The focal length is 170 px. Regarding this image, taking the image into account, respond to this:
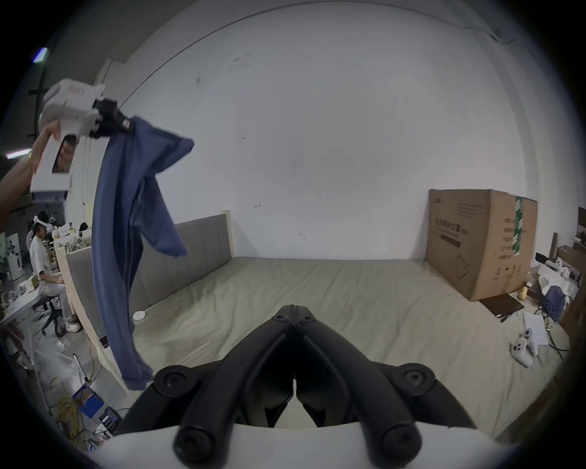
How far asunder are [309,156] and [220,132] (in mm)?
787

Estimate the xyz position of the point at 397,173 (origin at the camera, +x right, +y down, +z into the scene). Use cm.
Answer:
(69.4, -40.3, 97.1)

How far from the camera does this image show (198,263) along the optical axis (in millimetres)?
970

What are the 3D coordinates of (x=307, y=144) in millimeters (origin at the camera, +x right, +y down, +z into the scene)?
(101, -616, 1079)

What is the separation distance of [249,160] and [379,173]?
3.038 feet

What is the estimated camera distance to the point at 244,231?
4.401 ft

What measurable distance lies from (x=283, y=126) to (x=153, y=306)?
1.351 meters

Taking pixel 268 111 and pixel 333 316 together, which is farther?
pixel 268 111

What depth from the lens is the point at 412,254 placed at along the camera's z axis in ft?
3.458

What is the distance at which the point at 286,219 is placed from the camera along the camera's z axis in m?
1.234

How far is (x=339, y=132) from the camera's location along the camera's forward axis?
100.6 centimetres

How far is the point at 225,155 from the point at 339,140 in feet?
2.901

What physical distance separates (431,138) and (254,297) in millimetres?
1482

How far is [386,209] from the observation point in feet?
3.432

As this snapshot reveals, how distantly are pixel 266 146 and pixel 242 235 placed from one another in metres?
0.709

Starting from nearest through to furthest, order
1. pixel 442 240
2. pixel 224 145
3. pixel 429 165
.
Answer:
pixel 442 240 → pixel 429 165 → pixel 224 145

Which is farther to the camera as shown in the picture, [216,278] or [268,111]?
[268,111]

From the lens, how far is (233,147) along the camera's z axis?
47.64 inches

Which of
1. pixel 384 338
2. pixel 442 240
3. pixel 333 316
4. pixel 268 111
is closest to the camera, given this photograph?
pixel 384 338

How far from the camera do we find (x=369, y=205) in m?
1.070

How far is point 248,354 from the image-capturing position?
0.061m

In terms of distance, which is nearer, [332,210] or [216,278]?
[216,278]

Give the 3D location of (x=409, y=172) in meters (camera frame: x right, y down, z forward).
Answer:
(0.777, -0.413, 0.945)
